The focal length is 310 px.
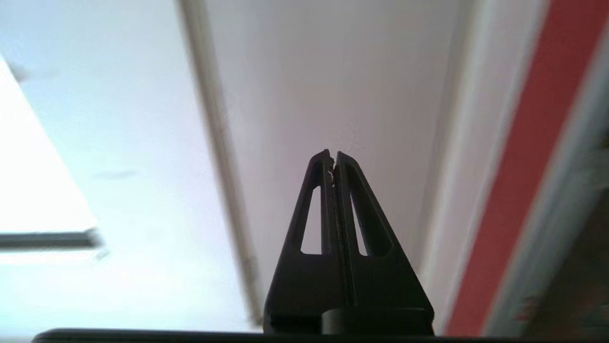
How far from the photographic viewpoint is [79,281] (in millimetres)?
1019

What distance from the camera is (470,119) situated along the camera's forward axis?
0.666 meters

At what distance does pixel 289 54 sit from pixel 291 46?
16 millimetres

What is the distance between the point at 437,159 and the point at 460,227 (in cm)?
20.6

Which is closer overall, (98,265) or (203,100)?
(203,100)

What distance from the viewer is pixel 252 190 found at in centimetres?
82.7

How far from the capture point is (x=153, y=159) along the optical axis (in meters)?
0.752

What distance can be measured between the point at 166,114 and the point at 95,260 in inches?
23.64

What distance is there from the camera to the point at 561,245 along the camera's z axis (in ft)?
1.930

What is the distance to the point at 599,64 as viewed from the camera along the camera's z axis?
17.56 inches

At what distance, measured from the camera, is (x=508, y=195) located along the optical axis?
66.9cm

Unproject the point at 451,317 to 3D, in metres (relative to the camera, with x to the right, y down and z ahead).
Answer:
(0.484, 0.474, 0.996)

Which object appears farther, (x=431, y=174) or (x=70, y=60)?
(x=431, y=174)

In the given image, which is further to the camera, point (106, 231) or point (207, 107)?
point (106, 231)

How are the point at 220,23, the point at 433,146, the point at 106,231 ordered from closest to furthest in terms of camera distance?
the point at 220,23 → the point at 433,146 → the point at 106,231

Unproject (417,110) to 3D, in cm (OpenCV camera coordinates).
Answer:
(25.4, -14.0, 69.2)

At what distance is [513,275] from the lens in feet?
2.148

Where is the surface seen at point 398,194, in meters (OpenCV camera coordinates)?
(0.248, 0.056, 0.809)

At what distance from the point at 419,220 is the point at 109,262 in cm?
94.9

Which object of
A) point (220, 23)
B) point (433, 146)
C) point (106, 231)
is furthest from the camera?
point (106, 231)

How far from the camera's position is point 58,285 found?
1.039 metres

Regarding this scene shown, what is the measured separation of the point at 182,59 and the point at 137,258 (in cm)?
64.6

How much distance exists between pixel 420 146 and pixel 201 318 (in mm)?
940
